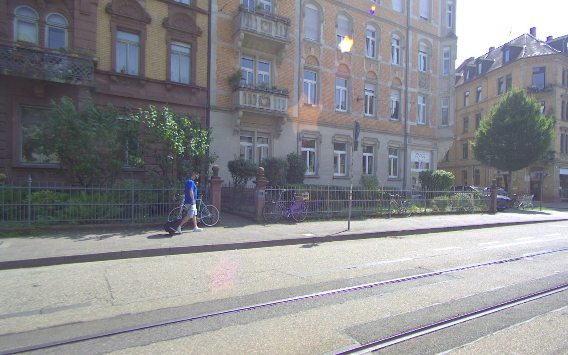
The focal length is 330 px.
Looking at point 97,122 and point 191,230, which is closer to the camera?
point 191,230

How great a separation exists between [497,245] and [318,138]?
42.1ft

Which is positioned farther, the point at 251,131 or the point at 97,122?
the point at 251,131

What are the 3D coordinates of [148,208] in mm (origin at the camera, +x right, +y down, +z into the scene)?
(-4672, 1022, 11131)

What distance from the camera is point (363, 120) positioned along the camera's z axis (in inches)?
871

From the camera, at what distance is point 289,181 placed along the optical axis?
1803 centimetres

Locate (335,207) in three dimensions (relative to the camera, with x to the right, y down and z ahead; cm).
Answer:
(218, 122, 1381)

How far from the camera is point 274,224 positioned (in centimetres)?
1074

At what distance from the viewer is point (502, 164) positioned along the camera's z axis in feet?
85.2

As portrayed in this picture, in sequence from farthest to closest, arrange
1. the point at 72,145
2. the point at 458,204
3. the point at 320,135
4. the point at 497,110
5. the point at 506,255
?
1. the point at 497,110
2. the point at 320,135
3. the point at 458,204
4. the point at 72,145
5. the point at 506,255

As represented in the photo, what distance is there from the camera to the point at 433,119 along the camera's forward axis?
25781mm

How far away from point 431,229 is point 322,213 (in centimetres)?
406

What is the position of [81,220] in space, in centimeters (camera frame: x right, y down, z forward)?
(-576, 116, 917)

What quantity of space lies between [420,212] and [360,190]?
128 inches

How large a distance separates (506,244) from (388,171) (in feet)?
50.4

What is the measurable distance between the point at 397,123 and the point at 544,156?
2315cm

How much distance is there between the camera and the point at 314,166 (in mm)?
20271

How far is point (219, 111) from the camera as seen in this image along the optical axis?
16.8m

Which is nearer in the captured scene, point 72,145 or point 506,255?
point 506,255

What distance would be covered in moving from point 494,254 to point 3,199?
12.9m

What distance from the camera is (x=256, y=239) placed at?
8546 millimetres

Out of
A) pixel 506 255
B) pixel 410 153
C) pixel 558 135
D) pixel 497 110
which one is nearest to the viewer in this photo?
pixel 506 255

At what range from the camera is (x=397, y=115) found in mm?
24094
